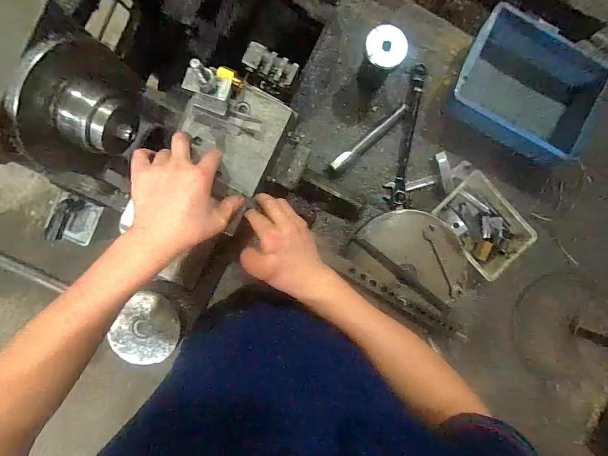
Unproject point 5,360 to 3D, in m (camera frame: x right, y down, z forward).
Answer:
(-0.237, 0.107, 0.261)

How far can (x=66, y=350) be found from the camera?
10.71 inches

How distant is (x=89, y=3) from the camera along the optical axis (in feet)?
1.598

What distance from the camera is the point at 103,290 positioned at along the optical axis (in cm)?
29.0

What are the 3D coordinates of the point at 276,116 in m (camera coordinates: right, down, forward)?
(-0.033, -0.138, 0.407)

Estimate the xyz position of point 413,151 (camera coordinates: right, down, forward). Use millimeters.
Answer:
(210, -144, 601)

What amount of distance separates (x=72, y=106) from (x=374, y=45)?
41.1cm

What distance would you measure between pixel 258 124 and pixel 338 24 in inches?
13.12

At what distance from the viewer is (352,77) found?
60.4cm

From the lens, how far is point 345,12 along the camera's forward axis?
586mm

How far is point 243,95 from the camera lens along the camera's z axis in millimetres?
406

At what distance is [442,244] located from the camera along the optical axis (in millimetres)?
464

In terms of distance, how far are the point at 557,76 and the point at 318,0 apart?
1.532 ft

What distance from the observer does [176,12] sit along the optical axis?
52.2cm

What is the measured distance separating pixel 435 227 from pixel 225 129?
32.0 centimetres

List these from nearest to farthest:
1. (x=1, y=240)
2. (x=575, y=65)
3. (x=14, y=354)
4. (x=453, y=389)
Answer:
1. (x=14, y=354)
2. (x=453, y=389)
3. (x=575, y=65)
4. (x=1, y=240)

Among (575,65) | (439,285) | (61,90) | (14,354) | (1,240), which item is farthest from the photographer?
(1,240)

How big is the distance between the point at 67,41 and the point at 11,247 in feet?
4.488

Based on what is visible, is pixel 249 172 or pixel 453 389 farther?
pixel 249 172

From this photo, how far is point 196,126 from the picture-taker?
1.326 feet

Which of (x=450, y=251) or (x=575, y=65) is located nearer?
(x=450, y=251)

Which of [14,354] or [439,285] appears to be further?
[439,285]

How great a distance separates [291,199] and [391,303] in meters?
0.222
